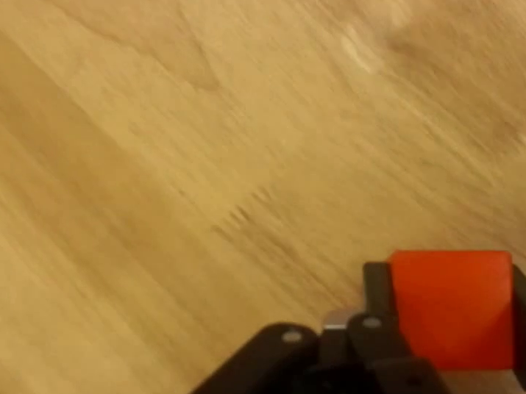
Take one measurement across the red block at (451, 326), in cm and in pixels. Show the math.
True span: about 3.2 cm
Endpoints: (451, 251), (451, 370)
Span in pixels = 370 - 251 = 119 px
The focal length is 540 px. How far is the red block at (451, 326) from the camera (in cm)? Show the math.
Depth = focal length * true span / span in pixels = 540 * 3.2 / 119 = 14.5 cm
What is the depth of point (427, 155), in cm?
18.3
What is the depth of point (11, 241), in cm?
17.9
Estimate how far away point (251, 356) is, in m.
0.111
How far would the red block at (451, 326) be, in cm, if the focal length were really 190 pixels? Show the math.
Depth = focal length * true span / span in pixels = 190 * 3.2 / 119 = 5.1 cm
